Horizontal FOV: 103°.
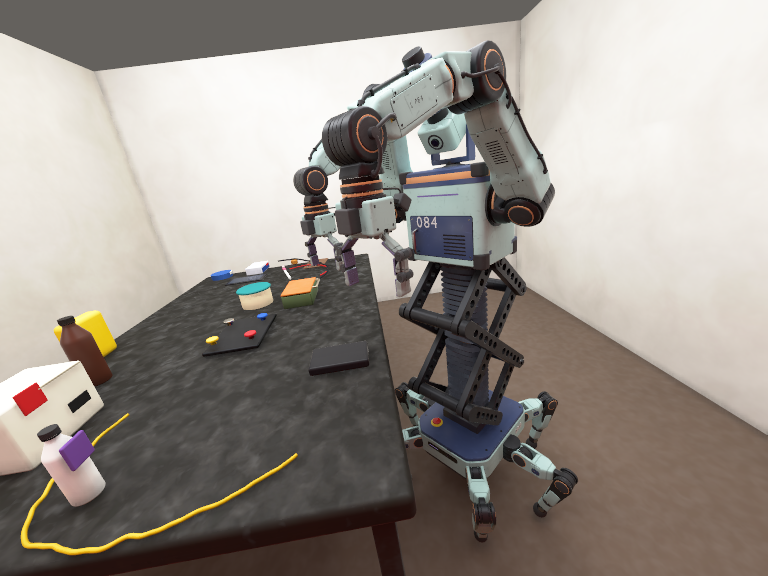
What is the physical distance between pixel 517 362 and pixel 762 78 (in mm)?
1405

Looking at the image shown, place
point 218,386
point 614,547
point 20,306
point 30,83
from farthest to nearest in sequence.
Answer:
point 30,83
point 20,306
point 614,547
point 218,386

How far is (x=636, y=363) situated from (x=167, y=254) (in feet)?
12.460

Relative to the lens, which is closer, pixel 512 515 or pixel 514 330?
pixel 512 515

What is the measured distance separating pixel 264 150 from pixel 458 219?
2.449 metres

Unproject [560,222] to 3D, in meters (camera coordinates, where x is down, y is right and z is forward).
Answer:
(-0.521, 1.405, 2.444)

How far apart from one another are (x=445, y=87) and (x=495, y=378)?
1.738 meters

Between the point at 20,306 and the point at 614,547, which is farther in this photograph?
the point at 20,306

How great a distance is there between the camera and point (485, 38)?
2566mm

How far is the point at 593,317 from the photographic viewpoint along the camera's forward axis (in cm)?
224.0

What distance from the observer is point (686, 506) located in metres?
1.100

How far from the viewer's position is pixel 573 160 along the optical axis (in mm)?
2195

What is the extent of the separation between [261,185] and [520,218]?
2600 mm

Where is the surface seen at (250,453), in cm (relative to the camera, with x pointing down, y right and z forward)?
(36.0, -29.0, 66.8)

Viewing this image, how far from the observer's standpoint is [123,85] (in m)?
2.446

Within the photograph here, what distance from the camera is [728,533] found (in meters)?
1.011

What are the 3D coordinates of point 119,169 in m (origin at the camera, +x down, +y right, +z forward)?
(-0.968, -2.162, 2.509)

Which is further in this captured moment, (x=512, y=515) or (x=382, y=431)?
(x=512, y=515)

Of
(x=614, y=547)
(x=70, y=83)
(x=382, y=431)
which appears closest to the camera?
(x=382, y=431)

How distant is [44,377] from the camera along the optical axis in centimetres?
77.9

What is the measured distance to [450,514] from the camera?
117.9cm

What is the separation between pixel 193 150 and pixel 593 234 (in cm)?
323.1

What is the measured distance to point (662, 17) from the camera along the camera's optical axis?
146.4 cm
